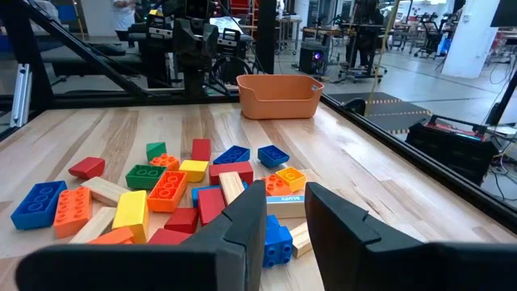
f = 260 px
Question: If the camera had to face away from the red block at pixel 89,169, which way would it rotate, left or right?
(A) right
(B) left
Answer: A

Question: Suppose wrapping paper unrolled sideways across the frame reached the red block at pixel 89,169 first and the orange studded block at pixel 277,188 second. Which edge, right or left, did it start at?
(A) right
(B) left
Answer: B

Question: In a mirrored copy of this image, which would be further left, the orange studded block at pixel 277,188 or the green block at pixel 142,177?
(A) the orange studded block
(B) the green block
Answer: A

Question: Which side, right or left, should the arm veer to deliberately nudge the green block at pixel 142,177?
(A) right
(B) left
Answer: B

